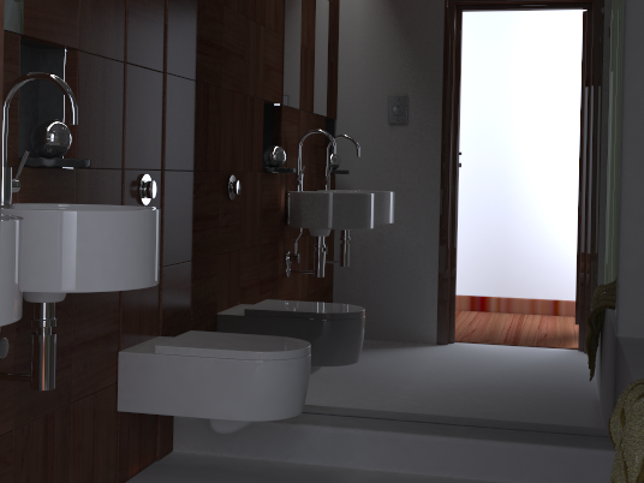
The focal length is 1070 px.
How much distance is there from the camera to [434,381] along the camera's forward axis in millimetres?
3599

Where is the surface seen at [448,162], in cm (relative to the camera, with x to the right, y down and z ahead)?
(42, -26, 355)

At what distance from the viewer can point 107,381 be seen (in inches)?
122

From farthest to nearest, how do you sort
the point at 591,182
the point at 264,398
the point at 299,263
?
1. the point at 299,263
2. the point at 591,182
3. the point at 264,398

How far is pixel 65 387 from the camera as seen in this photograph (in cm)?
284

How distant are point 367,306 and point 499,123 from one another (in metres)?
0.76

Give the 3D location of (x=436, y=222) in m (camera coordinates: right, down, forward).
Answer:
(0.38, -0.06, 3.57)

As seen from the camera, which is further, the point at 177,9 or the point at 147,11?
the point at 177,9

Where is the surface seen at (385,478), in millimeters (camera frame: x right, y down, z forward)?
(197, 743, 3402)

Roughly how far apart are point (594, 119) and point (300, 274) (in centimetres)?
110

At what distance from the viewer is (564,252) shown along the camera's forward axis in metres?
3.48

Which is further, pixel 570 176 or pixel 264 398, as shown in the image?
pixel 570 176

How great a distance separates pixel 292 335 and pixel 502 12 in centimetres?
130

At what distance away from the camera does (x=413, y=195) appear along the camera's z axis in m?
3.58

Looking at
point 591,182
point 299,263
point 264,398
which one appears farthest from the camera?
point 299,263

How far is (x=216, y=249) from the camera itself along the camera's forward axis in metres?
3.74

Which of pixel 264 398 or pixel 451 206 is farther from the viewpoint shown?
pixel 451 206

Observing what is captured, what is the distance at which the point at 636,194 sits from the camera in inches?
136

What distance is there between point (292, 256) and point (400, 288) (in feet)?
1.27

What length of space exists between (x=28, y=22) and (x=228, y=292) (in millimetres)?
1443

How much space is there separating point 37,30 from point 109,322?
0.92m

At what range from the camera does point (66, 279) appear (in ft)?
7.02

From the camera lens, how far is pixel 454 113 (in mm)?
3534
